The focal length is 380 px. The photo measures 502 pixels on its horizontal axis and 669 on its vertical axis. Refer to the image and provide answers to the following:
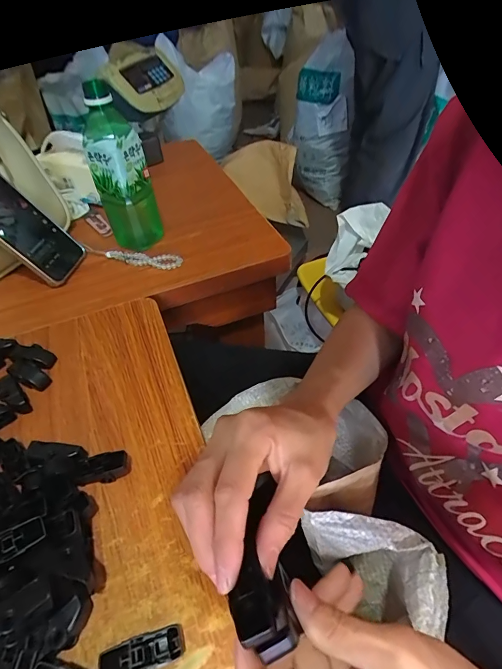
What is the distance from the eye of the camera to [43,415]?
0.361 metres

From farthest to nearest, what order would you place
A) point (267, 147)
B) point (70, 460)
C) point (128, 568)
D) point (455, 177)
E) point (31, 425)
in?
point (267, 147) → point (31, 425) → point (70, 460) → point (128, 568) → point (455, 177)

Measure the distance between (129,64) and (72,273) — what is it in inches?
27.18

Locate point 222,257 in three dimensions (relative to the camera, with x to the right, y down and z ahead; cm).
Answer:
(-3.9, -10.7, 52.3)

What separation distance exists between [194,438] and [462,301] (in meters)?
0.239

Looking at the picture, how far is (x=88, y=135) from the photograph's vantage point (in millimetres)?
438

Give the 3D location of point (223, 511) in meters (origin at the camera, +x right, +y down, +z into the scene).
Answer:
(-0.014, 0.088, 0.189)

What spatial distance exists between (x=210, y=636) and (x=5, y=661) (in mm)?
117

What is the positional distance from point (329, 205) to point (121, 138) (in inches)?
53.79

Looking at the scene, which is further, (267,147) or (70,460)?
(267,147)

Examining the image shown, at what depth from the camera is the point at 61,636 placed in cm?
23.6

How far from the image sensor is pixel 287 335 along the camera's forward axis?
107.7 cm

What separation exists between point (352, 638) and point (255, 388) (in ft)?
0.950

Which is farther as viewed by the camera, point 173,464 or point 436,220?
point 173,464

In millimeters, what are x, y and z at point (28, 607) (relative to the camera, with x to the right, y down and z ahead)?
(-128, 158, 218)

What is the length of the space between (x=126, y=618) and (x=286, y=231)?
4.073 feet

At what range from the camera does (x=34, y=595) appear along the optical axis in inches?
8.82

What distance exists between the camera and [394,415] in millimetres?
352

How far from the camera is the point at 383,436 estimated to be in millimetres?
363

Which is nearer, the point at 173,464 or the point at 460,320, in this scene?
the point at 460,320

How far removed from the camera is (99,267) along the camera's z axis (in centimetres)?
52.5

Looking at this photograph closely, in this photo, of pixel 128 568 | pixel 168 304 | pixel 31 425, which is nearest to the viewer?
pixel 128 568

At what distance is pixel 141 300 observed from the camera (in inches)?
18.36
